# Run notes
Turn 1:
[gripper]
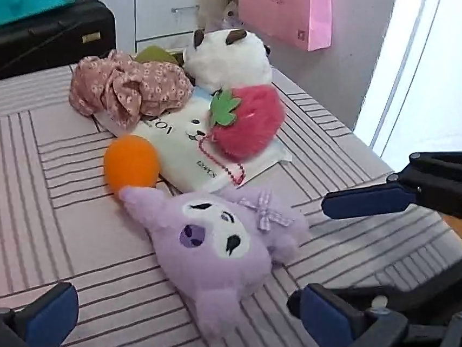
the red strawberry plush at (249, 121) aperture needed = 2.1 in.
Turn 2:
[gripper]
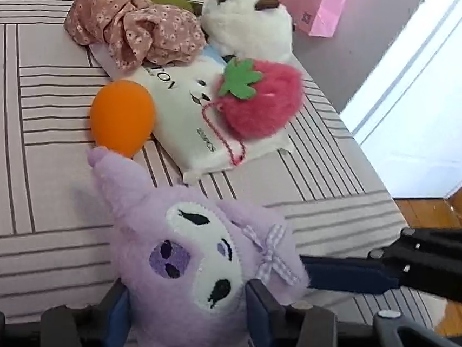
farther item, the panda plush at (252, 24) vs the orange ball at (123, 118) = The panda plush.
